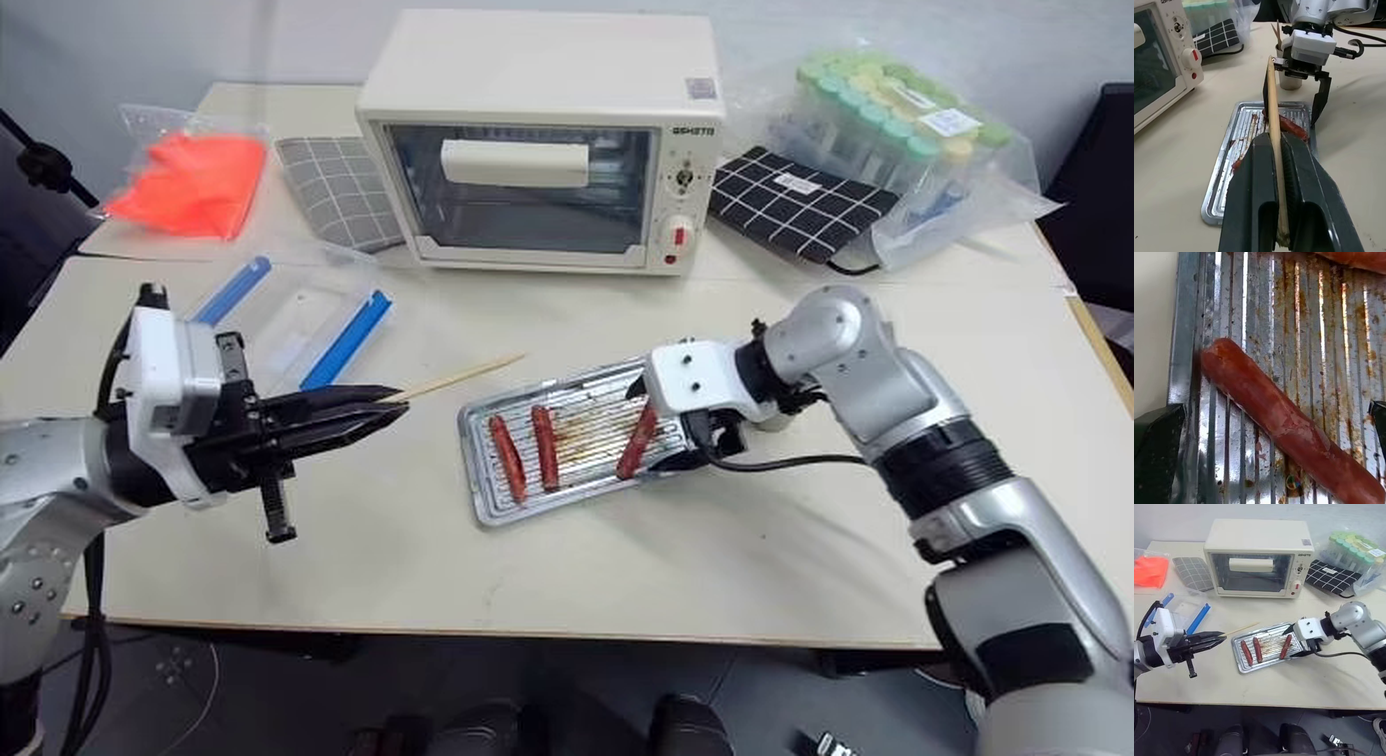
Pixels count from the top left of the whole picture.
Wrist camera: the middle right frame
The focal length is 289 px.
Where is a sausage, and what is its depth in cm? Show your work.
Pixel: (1288, 425)
Endpoints: (1277, 446), (1306, 416)
Span in pixels = sqrt((1306 - 1277)^2 + (446 - 416)^2) = 42 px
Physical span ≈ 1.7 cm
Depth = focal length * physical span / span in pixels = 289 * 1.7 / 42 = 11.7 cm
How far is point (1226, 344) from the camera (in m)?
0.118
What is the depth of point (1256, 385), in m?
0.117
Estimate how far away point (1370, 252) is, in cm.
14.7
